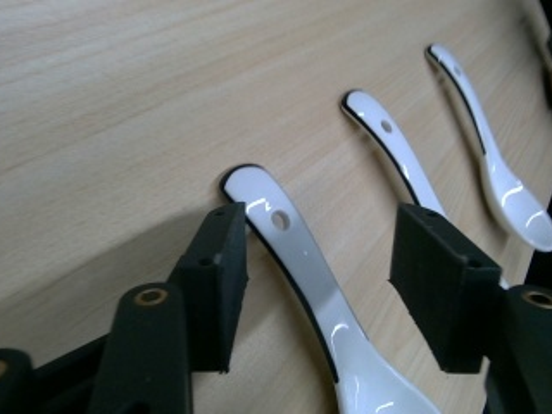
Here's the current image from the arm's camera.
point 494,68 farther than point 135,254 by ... 178 mm
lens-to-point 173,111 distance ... 107 mm
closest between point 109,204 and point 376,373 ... Point 109,204
